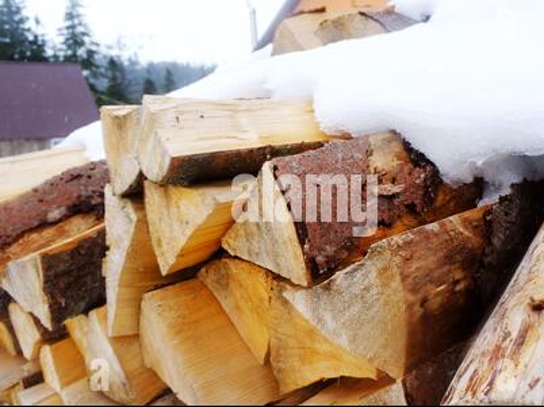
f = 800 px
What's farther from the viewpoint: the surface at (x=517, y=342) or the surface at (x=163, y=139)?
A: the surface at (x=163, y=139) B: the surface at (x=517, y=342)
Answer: A
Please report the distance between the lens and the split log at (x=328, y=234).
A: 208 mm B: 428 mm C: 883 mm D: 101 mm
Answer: C
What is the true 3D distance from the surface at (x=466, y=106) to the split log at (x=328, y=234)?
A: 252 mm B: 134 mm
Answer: A
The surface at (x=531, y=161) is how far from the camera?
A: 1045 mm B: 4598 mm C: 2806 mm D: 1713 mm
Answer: A
